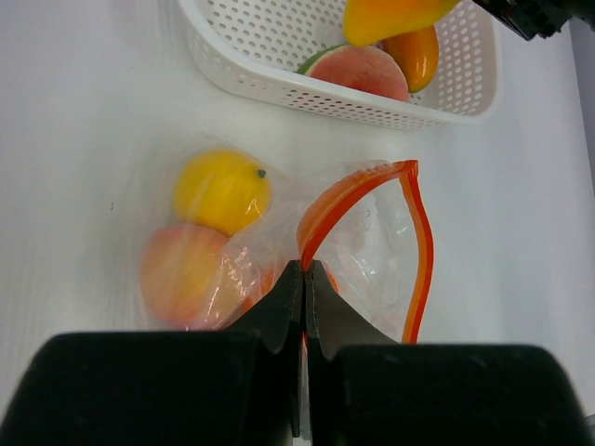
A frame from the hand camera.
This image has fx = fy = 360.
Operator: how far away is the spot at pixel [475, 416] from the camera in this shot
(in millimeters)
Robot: Roughly 29 mm from the viewpoint.
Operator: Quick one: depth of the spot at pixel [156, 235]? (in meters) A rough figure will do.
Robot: The depth is 0.28 m.
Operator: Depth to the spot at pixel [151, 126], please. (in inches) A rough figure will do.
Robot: Close to 12 in.
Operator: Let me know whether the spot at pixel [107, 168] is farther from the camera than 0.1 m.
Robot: Yes.
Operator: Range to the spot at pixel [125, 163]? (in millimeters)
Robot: 294 mm.
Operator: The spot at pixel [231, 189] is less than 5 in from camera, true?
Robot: No.
